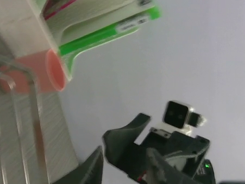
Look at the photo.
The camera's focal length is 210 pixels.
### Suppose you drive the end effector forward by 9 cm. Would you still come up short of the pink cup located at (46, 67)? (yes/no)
Yes.

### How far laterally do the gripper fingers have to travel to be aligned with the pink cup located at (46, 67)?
14.0 cm to the left.

